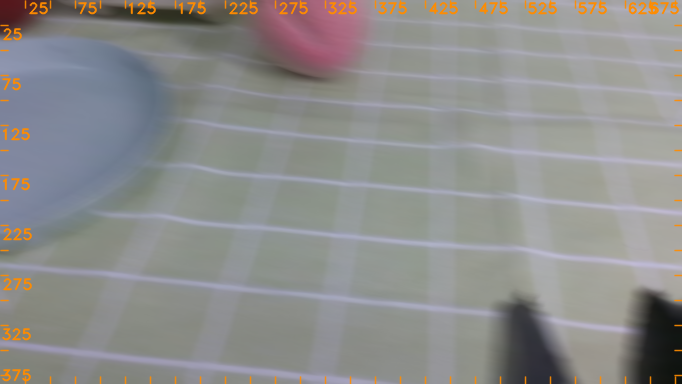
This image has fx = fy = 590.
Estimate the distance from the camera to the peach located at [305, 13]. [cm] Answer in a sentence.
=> The peach located at [305, 13] lies at roughly 35.9 cm from the camera.
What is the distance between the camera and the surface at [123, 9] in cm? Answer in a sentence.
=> The surface at [123, 9] lies at roughly 47.3 cm from the camera.
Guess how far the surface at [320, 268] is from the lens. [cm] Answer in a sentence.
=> The camera is separated from the surface at [320, 268] by 27.6 cm.
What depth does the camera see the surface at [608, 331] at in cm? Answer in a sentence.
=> Along the camera's viewing axis, the surface at [608, 331] is 25.0 cm out.
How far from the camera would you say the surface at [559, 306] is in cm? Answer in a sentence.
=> From where the picture was taken, the surface at [559, 306] is about 26.0 cm away.
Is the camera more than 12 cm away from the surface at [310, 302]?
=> Yes.
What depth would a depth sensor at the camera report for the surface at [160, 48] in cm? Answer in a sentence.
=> The depth of the surface at [160, 48] is 42.7 cm.
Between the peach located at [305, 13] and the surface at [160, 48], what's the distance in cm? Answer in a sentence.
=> As the crow flies, the peach located at [305, 13] to the surface at [160, 48] is 12.6 cm.
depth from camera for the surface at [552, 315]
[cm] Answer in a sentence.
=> The range from the camera to the surface at [552, 315] is 25.6 cm.
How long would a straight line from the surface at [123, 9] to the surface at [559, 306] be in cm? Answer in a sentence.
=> The segment joining the surface at [123, 9] and the surface at [559, 306] has a length of 39.1 cm.
